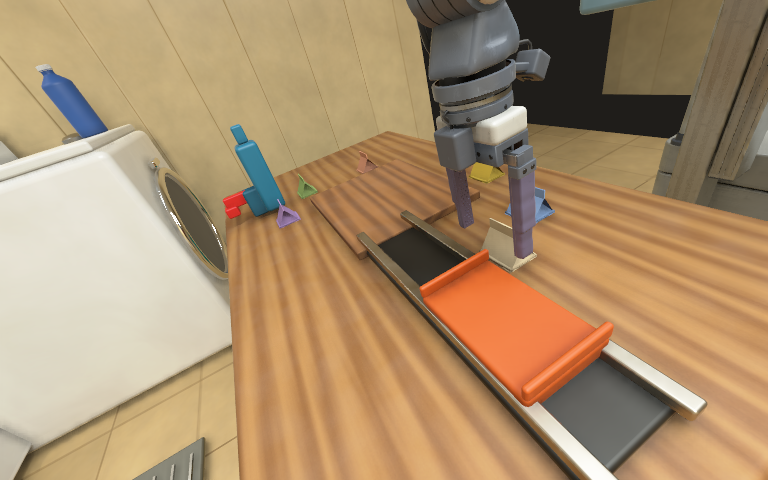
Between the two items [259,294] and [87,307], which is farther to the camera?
[87,307]

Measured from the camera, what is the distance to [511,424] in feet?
0.818

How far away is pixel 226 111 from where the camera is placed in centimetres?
159.2

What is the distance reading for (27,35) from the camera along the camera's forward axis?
1194 millimetres

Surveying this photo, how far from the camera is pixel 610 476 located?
19.0cm

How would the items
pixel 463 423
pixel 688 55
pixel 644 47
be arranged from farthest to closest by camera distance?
pixel 644 47, pixel 688 55, pixel 463 423

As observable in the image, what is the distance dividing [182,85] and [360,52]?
976 millimetres

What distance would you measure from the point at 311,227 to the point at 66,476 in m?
1.442

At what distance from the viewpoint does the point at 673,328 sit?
27.9 centimetres

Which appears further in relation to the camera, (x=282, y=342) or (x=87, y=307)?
(x=87, y=307)

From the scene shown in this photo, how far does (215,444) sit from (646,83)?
398.0cm

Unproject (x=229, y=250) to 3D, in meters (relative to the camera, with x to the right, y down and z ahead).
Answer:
(-0.338, 0.023, 0.649)

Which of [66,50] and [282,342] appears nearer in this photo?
[282,342]

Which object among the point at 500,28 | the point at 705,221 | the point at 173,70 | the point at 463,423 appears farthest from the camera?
the point at 173,70

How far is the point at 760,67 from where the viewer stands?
1.630ft

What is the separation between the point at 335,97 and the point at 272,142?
0.470 metres

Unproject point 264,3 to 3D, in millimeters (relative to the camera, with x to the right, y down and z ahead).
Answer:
(-598, -1183, 1483)

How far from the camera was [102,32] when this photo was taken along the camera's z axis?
50.43 inches

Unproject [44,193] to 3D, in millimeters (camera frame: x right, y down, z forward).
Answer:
(-1048, -144, 916)

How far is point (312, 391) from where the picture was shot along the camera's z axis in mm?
321

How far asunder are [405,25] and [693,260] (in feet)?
6.614

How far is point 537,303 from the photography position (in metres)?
0.299

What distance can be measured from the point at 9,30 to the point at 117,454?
1.704m
